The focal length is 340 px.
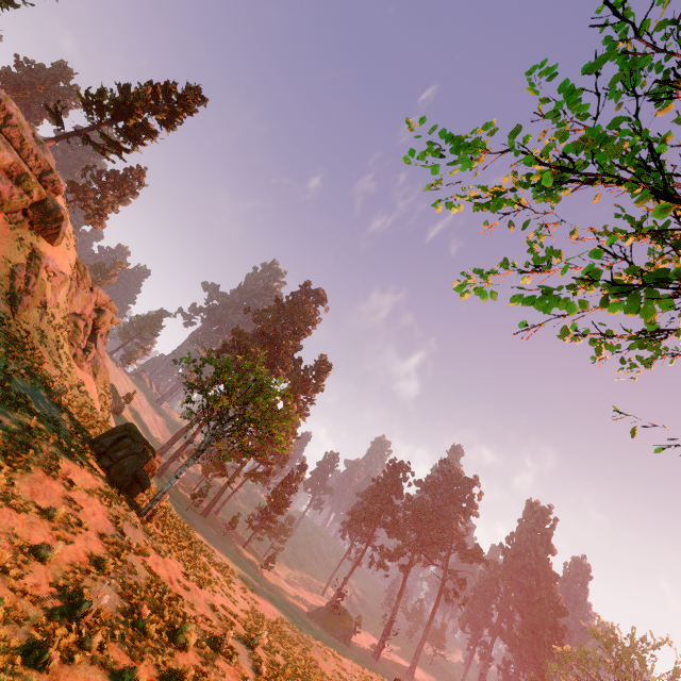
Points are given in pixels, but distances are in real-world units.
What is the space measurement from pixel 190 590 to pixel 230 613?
3465 mm

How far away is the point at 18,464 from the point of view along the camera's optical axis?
1152cm

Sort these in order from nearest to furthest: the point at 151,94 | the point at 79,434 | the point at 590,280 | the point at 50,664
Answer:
the point at 590,280
the point at 50,664
the point at 79,434
the point at 151,94

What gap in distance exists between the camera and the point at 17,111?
19.8m

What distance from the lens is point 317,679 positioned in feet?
62.0

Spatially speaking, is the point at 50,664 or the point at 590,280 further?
the point at 50,664

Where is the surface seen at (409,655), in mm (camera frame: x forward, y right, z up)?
(70938, 14298, -65728)

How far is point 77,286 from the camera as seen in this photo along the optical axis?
2722cm

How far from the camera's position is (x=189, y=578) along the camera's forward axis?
16.3m

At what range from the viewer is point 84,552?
10.5 meters

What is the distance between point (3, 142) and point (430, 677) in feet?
323

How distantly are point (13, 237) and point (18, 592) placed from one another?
20260 mm

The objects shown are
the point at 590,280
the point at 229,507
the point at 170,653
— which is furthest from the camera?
the point at 229,507

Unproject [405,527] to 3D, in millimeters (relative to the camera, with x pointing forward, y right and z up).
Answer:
(67312, 12937, -36917)

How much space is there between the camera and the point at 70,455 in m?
14.5

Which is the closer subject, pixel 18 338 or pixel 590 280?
pixel 590 280

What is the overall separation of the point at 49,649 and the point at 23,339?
18.4 metres

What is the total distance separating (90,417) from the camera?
79.7 ft

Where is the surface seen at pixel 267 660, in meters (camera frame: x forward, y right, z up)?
(14.88, -3.19, -13.98)

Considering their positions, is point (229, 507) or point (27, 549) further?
point (229, 507)

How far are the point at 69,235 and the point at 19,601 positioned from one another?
25638 millimetres

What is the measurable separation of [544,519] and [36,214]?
9763cm

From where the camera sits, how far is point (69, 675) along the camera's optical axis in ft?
20.5
